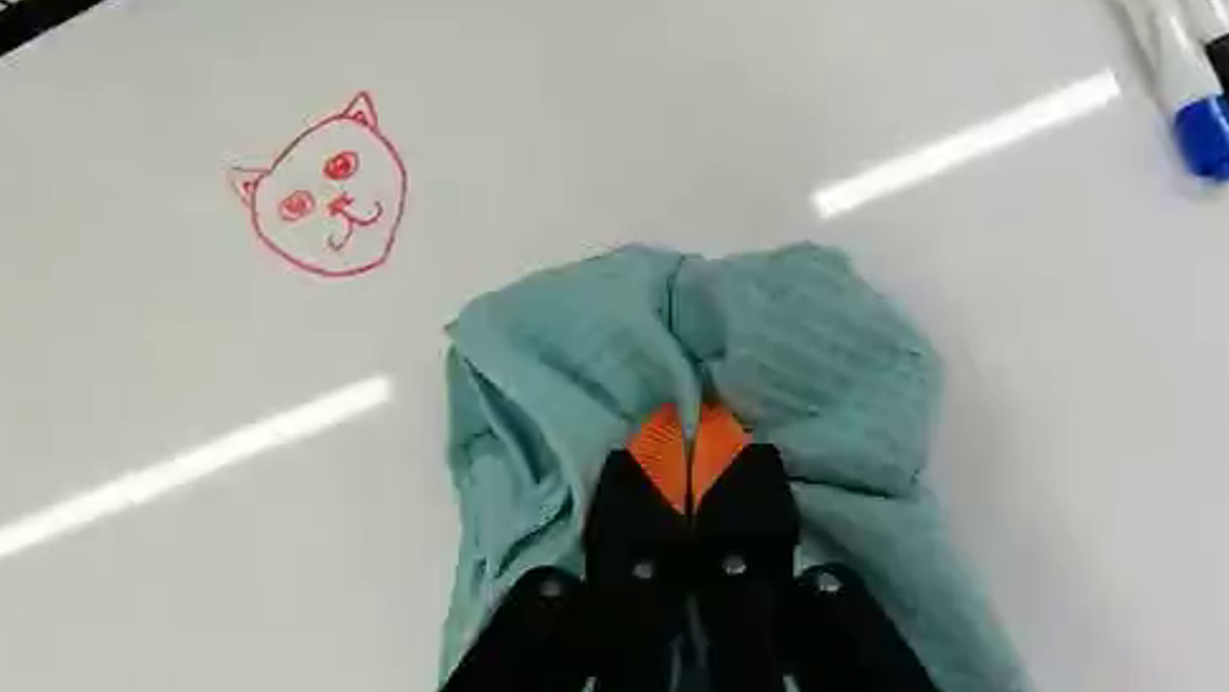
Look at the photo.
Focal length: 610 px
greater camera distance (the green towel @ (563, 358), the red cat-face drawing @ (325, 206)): the red cat-face drawing
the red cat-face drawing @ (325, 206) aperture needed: 7.1 cm
